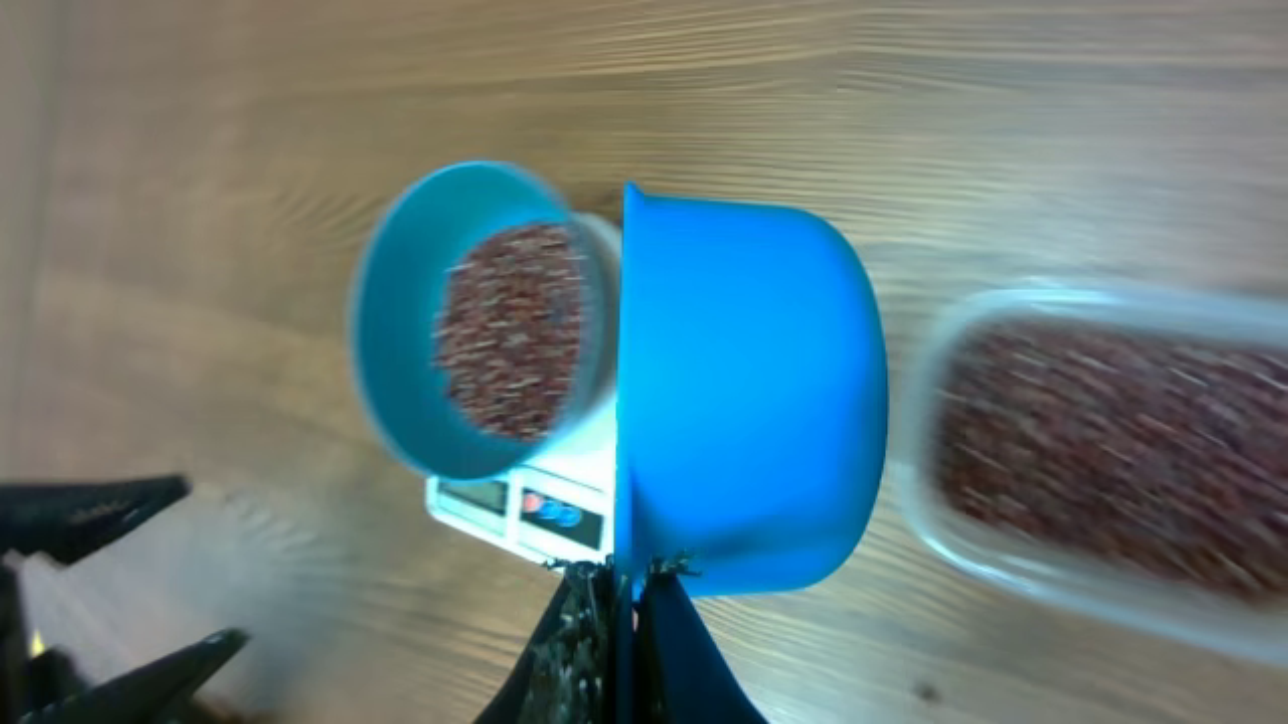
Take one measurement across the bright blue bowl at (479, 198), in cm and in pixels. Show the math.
Real span ≈ 16.9 cm
Edge pixels: (476, 161), (476, 479)
Span in pixels = 479 − 161 = 318 px
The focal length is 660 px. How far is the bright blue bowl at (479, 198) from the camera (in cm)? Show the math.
Depth = focal length × real span ÷ span in pixels = 660 × 16.9 ÷ 318 = 35.1 cm
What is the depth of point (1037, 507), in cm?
28.0
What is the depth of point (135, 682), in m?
0.28
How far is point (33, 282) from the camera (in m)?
0.82
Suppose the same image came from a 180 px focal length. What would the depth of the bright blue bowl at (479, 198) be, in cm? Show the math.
Depth = focal length × real span ÷ span in pixels = 180 × 16.9 ÷ 318 = 9.6 cm
